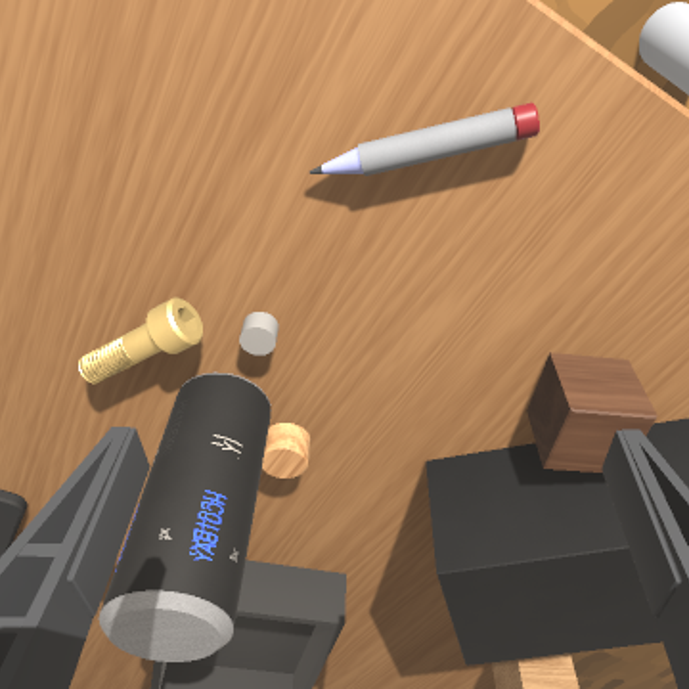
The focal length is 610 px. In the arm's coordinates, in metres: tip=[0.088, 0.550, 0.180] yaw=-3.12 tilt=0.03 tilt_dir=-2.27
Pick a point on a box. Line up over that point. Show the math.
Box: at (571, 552)
Where the gripper would land: (372, 156)
Error right in the picture ≈ 0.103 m
Error up in the picture ≈ -0.185 m
Picture right, in the arm's axes = (cos(yaw), sin(yaw)) = (cos(-3.12), sin(-3.12)) = (-1.000, -0.022)
Picture up, in the arm's axes = (-sin(yaw), cos(yaw)) = (0.022, -1.000)
Move = error right × picture right + error up × picture up = 0.103 × (-1.000, -0.022) + (-0.185) × (0.022, -1.000) = (-0.107, 0.183) m
Goal = tip + move = (0.088, 0.550) + (-0.107, 0.183) = (-0.019, 0.733) m
Distance to move = √((-0.107)² + 0.183²) = 0.212 m
Lined up to begin with (within 0.02 m)? 0.212 ≥ 0.02, so no
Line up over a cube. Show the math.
Cube: at (584, 410)
Where the gripper would land: (372, 156)
Error right in the picture ≈ 0.104 m
Error up in the picture ≈ -0.114 m
Picture right, in the arm's axes = (cos(yaw), sin(yaw)) = (cos(-3.12), sin(-3.12)) = (-1.000, -0.022)
Picture up, in the arm's axes = (-sin(yaw), cos(yaw)) = (0.022, -1.000)
Move = error right × picture right + error up × picture up = 0.104 × (-1.000, -0.022) + (-0.114) × (0.022, -1.000) = (-0.107, 0.112) m
Goal = tip + move = (0.088, 0.550) + (-0.107, 0.112) = (-0.019, 0.662) m
Distance to move = √((-0.107)² + 0.112²) = 0.155 m
Lined up to begin with (within 0.02 m)? 0.155 ≥ 0.02, so no
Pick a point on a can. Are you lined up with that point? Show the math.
Can: at (192, 525)
Where the gripper would land: (372, 156)
Error right in the picture ≈ -0.076 m
Error up in the picture ≈ -0.125 m
Picture right, in the arm's axes = (cos(yaw), sin(yaw)) = (cos(-3.12), sin(-3.12)) = (-1.000, -0.022)
Picture up, in the arm's axes = (-sin(yaw), cos(yaw)) = (0.022, -1.000)
Move = error right × picture right + error up × picture up = -0.076 × (-1.000, -0.022) + (-0.125) × (0.022, -1.000) = (0.073, 0.127) m
Goal = tip + move = (0.088, 0.550) + (0.073, 0.127) = (0.161, 0.677) m
Distance to move = √(0.073² + 0.127²) = 0.146 m
Lined up (within 0.02 m)? 0.146 ≥ 0.02, so no
